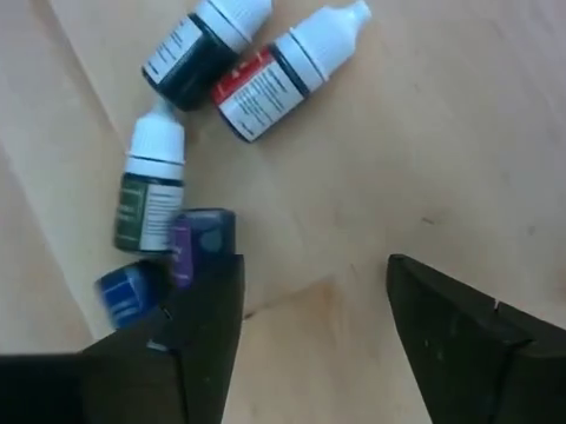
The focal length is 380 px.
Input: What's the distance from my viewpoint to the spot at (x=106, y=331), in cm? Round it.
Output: About 14 cm from the camera.
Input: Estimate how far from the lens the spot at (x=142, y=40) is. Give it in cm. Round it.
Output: Somewhere near 13 cm.
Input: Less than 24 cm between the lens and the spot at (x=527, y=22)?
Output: Yes
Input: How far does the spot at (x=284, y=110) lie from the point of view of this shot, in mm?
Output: It's about 104 mm away.
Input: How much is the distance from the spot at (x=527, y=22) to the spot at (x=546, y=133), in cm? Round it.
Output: Close to 3 cm.
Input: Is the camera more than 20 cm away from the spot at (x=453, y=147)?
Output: No
